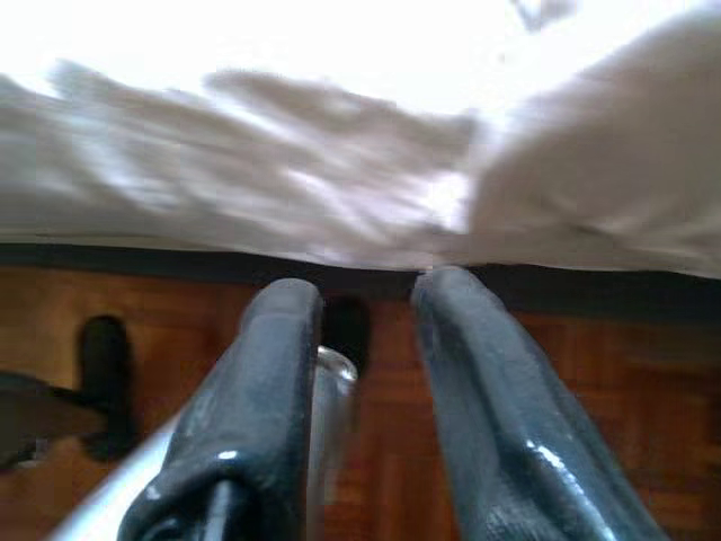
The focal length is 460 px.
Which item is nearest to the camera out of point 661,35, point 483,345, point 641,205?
point 483,345

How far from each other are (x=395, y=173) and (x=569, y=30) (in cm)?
9.9

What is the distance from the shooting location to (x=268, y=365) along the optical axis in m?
0.06

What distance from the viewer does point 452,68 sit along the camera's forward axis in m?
0.18

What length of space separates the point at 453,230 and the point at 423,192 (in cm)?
2.5

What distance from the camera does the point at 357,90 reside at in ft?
0.73

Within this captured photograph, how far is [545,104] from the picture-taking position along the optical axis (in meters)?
0.17

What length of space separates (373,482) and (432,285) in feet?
2.54

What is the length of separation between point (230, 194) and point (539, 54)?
174 mm

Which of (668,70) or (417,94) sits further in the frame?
(417,94)

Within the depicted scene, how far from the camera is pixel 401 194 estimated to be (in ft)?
0.78

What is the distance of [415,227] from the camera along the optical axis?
0.25m

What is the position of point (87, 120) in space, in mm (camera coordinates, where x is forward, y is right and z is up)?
(240, -143, 78)

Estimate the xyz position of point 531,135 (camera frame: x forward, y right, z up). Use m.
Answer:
(0.176, 0.067, 0.051)

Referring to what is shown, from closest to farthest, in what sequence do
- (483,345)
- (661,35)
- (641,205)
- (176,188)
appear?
(483,345), (661,35), (641,205), (176,188)

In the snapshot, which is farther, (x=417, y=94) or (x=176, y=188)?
(x=176, y=188)

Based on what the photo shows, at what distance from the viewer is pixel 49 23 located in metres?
0.23

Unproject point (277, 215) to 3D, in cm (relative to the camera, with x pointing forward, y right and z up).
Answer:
(26.8, -4.7, 3.0)

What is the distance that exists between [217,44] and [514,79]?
0.14 metres

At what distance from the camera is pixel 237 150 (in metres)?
0.25

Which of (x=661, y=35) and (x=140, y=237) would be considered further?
(x=140, y=237)

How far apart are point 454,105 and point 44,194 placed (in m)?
0.24

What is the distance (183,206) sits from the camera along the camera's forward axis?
266mm
